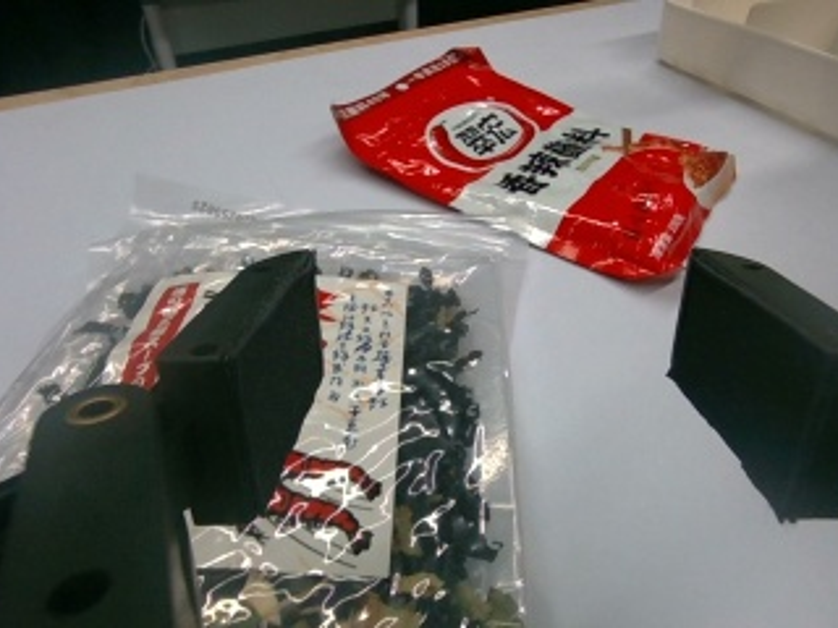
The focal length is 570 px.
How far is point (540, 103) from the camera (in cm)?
39.6
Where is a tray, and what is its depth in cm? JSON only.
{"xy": [823, 79], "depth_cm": 37.2}
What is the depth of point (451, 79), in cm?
39.2
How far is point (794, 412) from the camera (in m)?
0.081
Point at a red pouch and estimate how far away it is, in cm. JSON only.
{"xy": [538, 158], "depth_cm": 33.7}
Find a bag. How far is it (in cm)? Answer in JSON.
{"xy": [365, 393], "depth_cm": 18.5}
